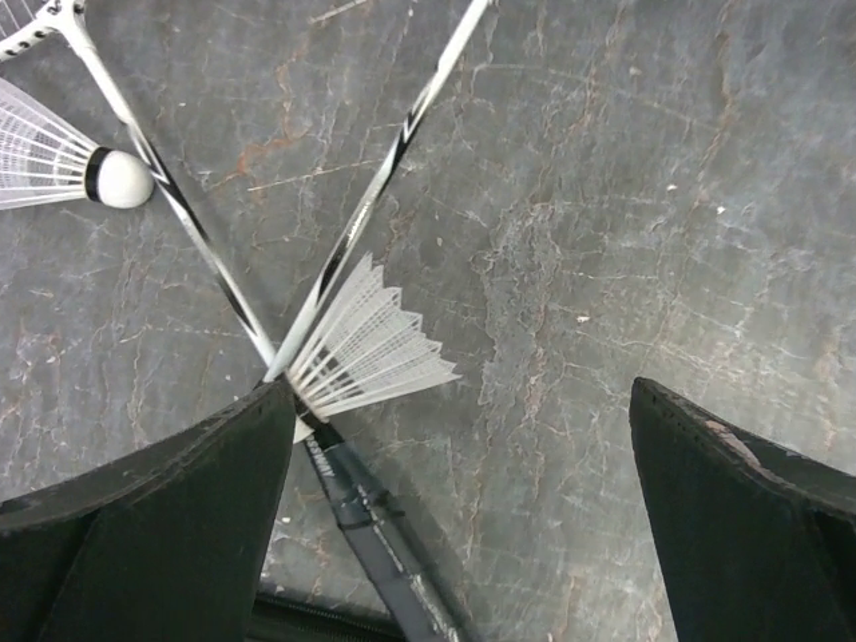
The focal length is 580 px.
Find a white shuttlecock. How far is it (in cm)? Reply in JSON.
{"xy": [11, 159], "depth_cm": 24.8}
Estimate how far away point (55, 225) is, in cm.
28.8
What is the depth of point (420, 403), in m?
0.266
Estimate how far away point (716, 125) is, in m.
0.265
